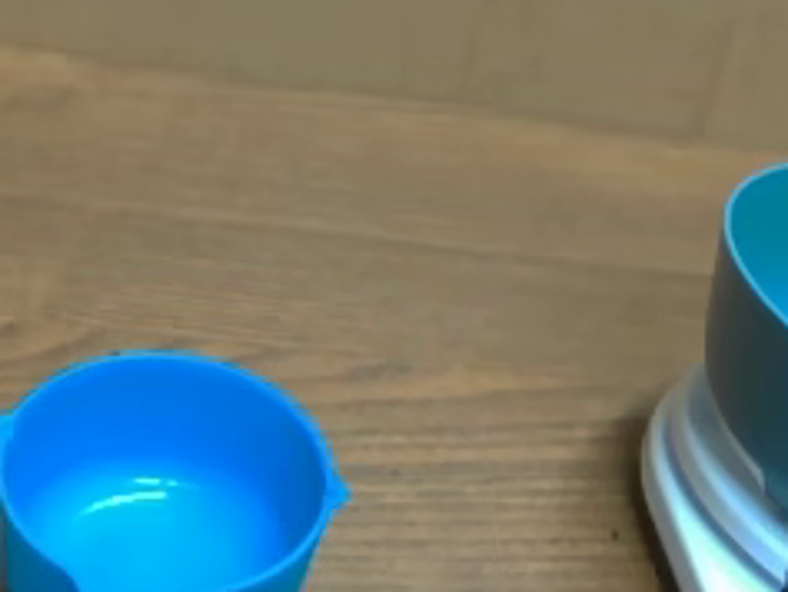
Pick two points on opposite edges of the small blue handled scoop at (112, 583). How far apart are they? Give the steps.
Real span ≈ 7.3 cm
Edges: (4, 583), (300, 583)
Span in the image = 300 - 4 = 296 px
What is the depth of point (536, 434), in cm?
38.6
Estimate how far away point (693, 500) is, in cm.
33.0
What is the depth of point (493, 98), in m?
0.639
